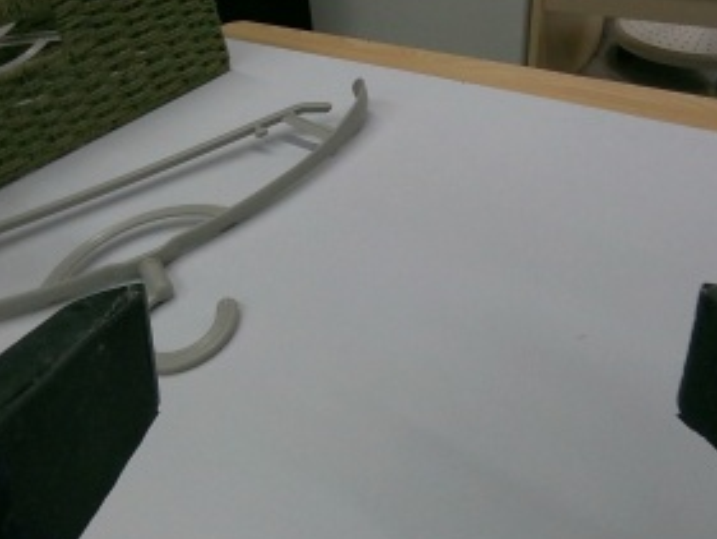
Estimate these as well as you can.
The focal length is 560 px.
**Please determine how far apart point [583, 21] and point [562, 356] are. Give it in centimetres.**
174.8

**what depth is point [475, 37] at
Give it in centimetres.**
153.1

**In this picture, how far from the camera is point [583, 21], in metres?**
1.684

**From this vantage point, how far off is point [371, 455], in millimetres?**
225

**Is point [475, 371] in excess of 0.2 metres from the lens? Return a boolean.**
true

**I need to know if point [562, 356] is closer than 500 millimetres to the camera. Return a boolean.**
true

